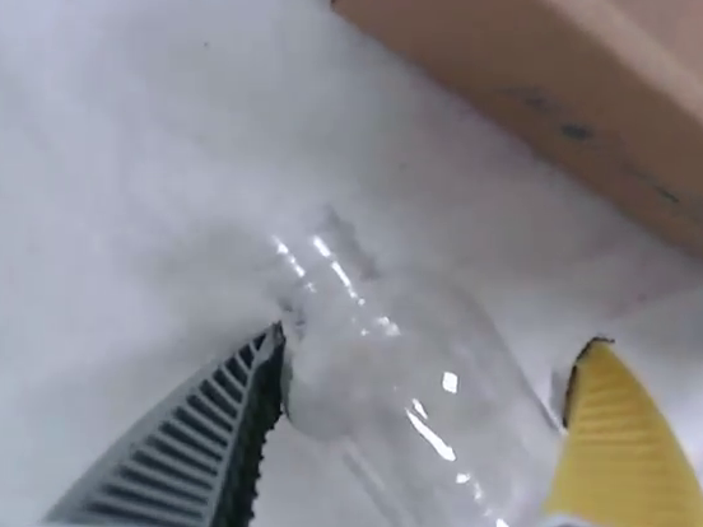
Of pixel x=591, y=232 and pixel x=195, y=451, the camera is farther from pixel x=591, y=232.
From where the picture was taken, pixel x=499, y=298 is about 0.137 m away.
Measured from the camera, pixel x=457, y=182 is 0.131 m away.
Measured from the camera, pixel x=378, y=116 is 0.124 m away.
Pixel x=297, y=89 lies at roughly 0.119 m from the camera.
